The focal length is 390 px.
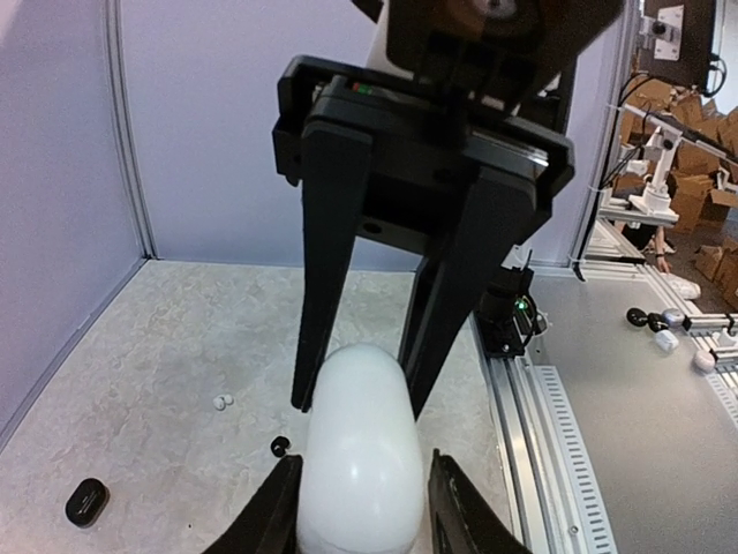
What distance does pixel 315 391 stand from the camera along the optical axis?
9.7 cm

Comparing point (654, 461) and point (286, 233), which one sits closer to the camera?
point (654, 461)

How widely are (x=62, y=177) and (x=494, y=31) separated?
77.6cm

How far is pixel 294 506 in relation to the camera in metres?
0.082

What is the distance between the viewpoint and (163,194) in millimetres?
806

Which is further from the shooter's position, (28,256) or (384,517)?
(28,256)

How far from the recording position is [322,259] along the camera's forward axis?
105mm

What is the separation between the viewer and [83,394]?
18.97 inches

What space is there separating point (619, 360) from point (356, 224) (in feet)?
2.214

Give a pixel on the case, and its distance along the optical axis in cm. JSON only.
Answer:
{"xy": [360, 463], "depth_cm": 6.9}

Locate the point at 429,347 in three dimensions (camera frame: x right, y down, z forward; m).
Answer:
(0.017, 0.021, 0.106)

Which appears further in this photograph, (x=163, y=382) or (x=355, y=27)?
(x=355, y=27)

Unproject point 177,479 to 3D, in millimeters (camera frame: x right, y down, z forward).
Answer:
(-230, 254, 395)

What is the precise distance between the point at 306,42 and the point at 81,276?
24.55 inches

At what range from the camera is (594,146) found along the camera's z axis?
695 millimetres

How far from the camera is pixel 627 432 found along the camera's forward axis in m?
0.455

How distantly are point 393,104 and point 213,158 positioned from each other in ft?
2.464

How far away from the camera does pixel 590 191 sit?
743 millimetres
